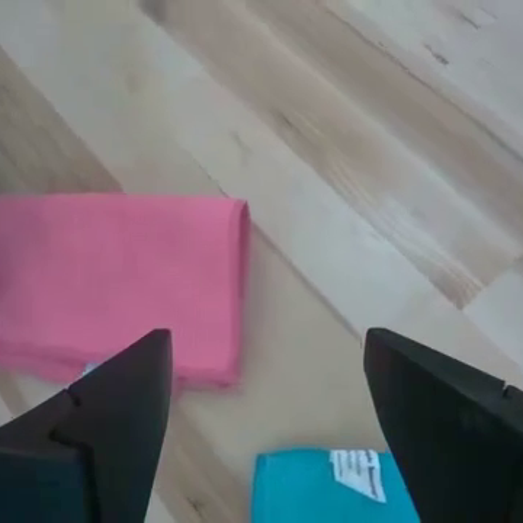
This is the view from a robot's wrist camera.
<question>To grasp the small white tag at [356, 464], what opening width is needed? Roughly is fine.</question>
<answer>2 cm</answer>
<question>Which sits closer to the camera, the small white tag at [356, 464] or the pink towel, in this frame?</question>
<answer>the small white tag</answer>
